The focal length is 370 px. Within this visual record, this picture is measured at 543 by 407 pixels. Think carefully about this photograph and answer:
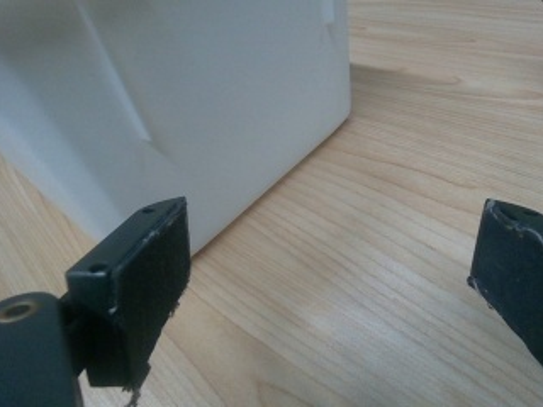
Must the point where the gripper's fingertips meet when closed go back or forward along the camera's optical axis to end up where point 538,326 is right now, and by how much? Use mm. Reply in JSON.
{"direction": "back", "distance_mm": 40}

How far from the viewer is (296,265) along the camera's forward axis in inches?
6.30

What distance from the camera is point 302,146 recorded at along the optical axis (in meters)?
0.20

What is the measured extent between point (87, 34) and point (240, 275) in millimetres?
104

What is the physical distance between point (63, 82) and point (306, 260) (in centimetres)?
10.9

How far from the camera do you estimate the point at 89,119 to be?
0.369 ft

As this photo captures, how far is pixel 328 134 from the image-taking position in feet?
0.71

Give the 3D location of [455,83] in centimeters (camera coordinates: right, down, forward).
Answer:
(12.2, -7.9, 23.6)

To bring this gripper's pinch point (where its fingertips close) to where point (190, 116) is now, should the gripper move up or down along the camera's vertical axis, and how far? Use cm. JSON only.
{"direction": "up", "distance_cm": 3.9}

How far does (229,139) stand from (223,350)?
0.08 m

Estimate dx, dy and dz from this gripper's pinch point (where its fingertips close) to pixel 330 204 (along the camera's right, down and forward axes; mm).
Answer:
(13, -6, 71)

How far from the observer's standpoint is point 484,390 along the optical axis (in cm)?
11.0

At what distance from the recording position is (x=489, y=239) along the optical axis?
8.6 centimetres

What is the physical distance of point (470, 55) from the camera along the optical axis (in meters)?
0.26

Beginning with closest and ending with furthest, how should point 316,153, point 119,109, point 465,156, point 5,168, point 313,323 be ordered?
point 119,109 < point 313,323 < point 465,156 < point 316,153 < point 5,168

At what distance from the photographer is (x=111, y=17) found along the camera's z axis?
105 mm

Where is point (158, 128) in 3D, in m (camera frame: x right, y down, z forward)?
(-0.039, -0.026, 0.130)

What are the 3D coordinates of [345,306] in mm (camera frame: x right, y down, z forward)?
(29, 40, 141)

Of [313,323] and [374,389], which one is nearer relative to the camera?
[374,389]

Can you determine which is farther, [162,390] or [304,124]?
[304,124]

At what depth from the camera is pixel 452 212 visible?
162 millimetres

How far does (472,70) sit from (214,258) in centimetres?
21.4

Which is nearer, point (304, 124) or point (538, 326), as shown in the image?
point (538, 326)

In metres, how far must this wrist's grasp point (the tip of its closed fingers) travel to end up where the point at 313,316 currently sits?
0.05

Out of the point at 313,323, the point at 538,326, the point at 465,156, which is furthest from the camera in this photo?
the point at 465,156

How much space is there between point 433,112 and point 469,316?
135 millimetres
